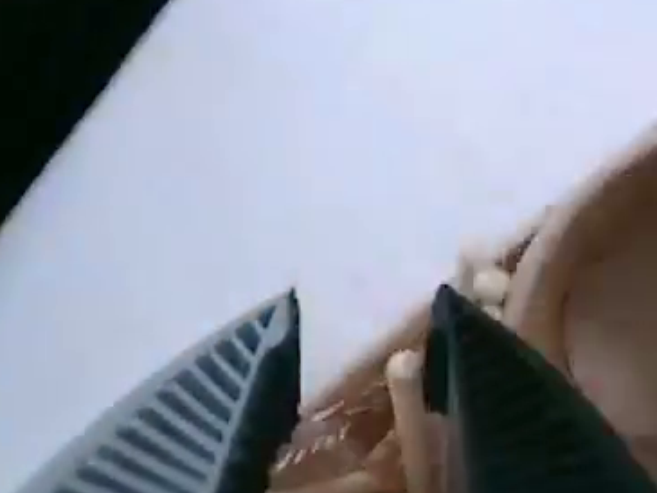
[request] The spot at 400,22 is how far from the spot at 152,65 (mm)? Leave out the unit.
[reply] 135
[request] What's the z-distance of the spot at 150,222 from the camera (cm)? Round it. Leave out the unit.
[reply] 39
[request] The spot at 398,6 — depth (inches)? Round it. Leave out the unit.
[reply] 15
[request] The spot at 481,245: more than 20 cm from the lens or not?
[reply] yes
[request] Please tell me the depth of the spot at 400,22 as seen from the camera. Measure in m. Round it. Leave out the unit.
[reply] 0.37
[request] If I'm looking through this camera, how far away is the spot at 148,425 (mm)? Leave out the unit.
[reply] 104
